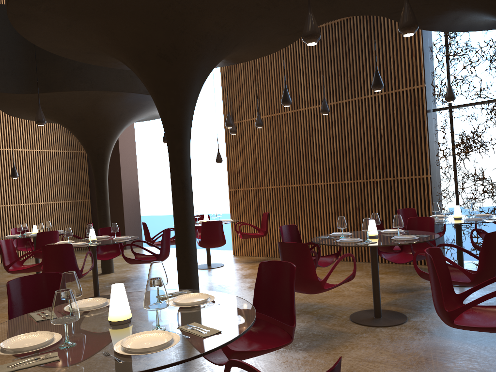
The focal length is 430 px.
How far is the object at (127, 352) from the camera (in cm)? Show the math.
Endpoints: (113, 349), (180, 339)
True span ≈ 34.2 cm
Span in the image = √((180 - 113)² + (349 - 339)²) = 68 px
Depth = focal length · true span / span in the image = 430 · 34.2 / 68 = 216.3 cm
